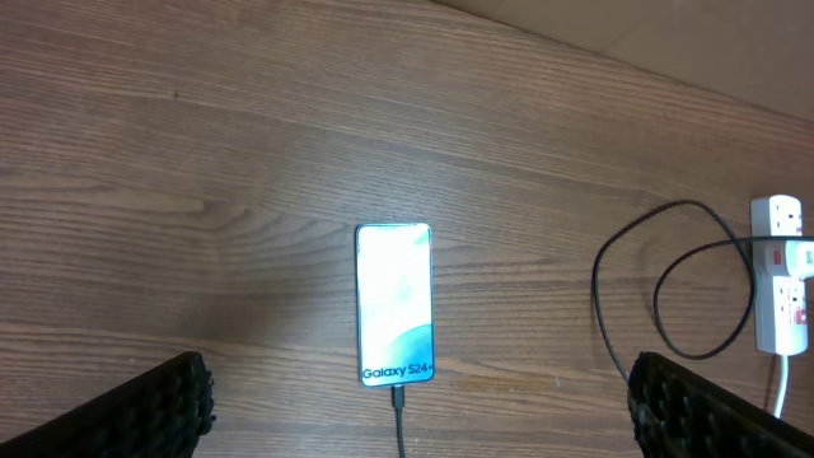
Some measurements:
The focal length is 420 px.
Distance from the fingertips to the phone seen at <394, 246>: 31.6 cm.
